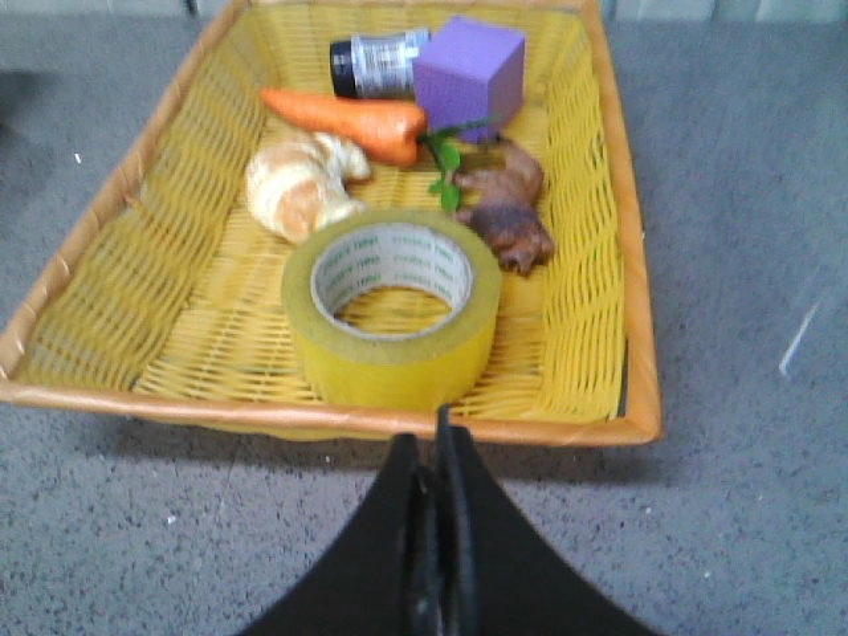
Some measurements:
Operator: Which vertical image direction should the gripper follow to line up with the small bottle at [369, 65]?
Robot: Up.
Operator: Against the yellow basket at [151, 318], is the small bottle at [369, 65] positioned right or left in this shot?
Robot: Right.
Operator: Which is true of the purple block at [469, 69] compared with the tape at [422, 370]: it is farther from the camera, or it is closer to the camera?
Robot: Farther.
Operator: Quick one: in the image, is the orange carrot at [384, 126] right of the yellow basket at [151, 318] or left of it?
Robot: Right.
